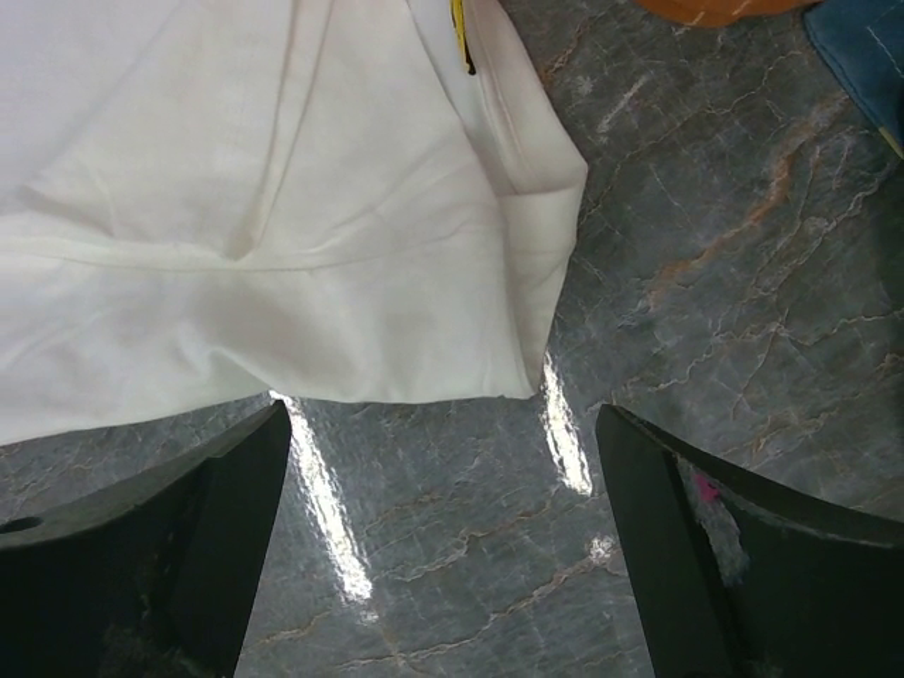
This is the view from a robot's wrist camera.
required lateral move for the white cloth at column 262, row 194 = left
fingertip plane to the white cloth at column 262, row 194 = 118 millimetres
